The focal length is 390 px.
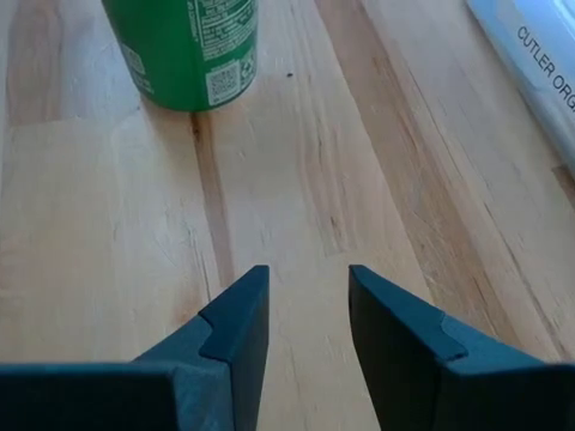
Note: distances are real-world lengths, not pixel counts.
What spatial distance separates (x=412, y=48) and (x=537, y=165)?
95 mm

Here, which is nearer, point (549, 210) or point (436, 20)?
point (549, 210)

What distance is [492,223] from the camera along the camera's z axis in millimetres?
185

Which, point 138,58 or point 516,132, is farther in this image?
point 516,132

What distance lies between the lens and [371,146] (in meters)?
0.197

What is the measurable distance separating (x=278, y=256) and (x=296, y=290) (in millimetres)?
17

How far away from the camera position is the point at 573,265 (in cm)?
17.9

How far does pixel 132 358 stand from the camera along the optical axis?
0.487ft

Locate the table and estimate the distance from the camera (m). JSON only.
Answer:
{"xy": [309, 313], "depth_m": 0.161}

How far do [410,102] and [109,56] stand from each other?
6.54 inches

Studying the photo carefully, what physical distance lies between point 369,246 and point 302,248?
1.19 inches

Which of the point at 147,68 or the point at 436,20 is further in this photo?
the point at 436,20

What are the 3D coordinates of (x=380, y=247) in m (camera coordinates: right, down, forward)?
(0.042, 0.014, 0.176)

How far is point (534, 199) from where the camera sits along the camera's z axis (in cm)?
19.2

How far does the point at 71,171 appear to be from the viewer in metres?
0.179

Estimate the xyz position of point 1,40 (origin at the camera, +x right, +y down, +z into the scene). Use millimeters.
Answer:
(-159, -98, 208)

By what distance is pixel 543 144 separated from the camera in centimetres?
20.5

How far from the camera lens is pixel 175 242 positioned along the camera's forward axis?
6.64 inches
